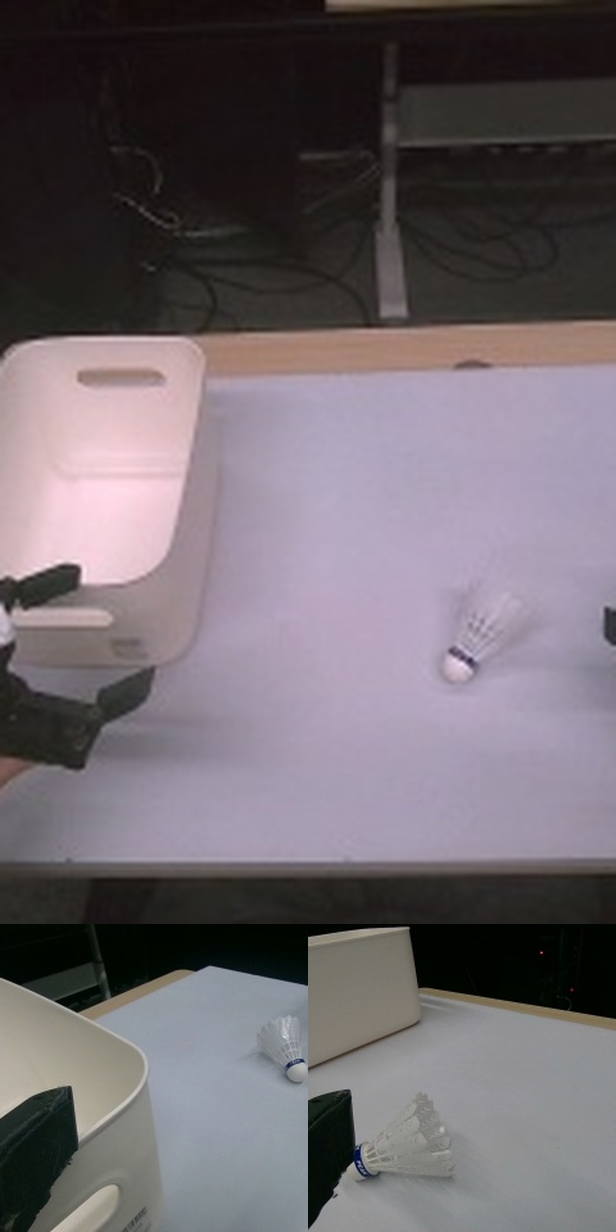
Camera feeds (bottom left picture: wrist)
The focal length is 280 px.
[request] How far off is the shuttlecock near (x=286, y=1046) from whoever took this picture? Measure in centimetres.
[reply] about 34.8 centimetres
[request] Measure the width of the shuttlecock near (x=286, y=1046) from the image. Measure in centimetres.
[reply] about 4.6 centimetres
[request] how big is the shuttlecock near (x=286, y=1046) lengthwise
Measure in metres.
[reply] about 0.073 metres
